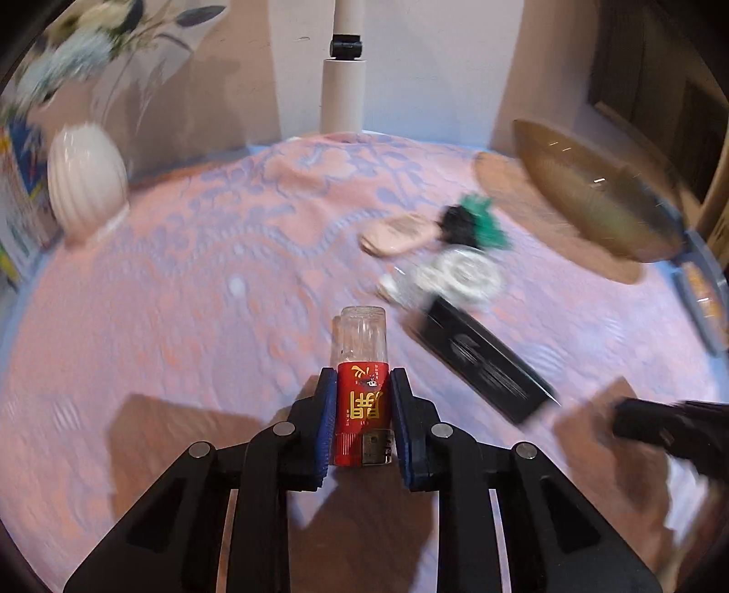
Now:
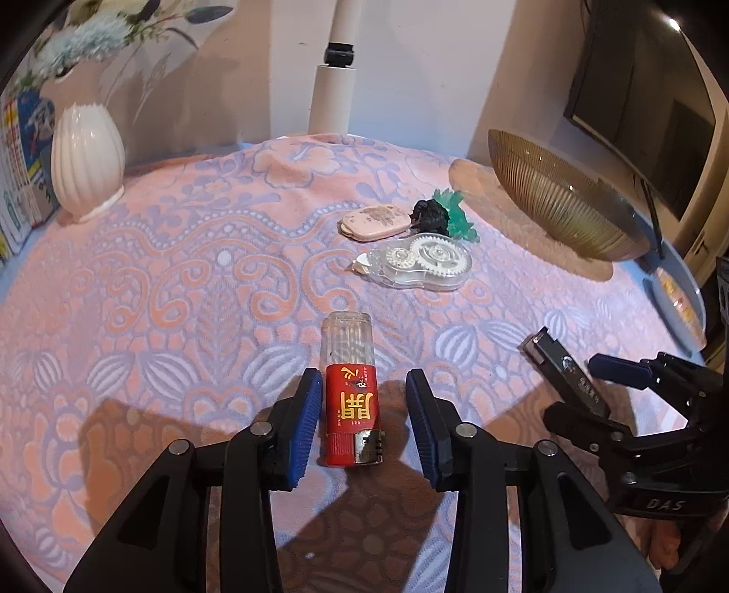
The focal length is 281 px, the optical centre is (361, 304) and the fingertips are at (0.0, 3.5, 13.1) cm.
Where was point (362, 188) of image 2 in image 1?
[383, 193]
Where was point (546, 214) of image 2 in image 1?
[578, 211]
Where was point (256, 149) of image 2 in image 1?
[264, 155]
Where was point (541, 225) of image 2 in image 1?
[573, 223]
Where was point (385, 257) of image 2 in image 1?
[412, 279]
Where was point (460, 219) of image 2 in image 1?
[490, 226]
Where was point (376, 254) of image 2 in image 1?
[403, 277]
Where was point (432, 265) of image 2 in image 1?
[463, 286]
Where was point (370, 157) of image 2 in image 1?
[389, 157]
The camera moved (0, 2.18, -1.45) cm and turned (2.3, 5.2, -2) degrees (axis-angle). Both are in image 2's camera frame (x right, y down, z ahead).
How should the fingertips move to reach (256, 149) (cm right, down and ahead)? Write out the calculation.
Match in image 1: (264, 155)
Lens distortion: too large to triangulate
Estimated depth ≈ 25.0 cm
Right of the camera ≈ -11.1 cm
Down from the camera ≈ -16.4 cm
From the fingertips = (right, down, depth) − fingertips = (-11.1, -16.4, 25.0) − (0.0, 3.5, 13.1) = (-11.1, -19.9, 11.9) cm
Is that point where the fingertips would close? no
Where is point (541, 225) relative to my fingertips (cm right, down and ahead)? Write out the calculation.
Match in image 1: (573, 223)
Lens distortion: large, but it has little effect on this depth
With the camera's turn undone = (573, 223) rotated by (-2.3, -5.2, 2) degrees = (536, 246)
Shift in y = 246 − 225 = 21 px
Pixels from centre = 246 − 304 = -58 px
Depth = (focal length × move down − pixels from centre × move ahead) ÷ shift = (281 × 2.18 − (-58) × (-1.45)) ÷ 21 = (612.58 − 84.1) ÷ 21 = 528.48 ÷ 21 = 25.2 cm
Right of the camera ≈ 19.7 cm
Down from the camera ≈ -8.7 cm
From the fingertips = (right, down, depth) − fingertips = (19.7, -8.7, 25.2) − (0.0, 3.5, 13.1) = (19.7, -12.2, 12.1) cm
Is that point where the fingertips would close? no
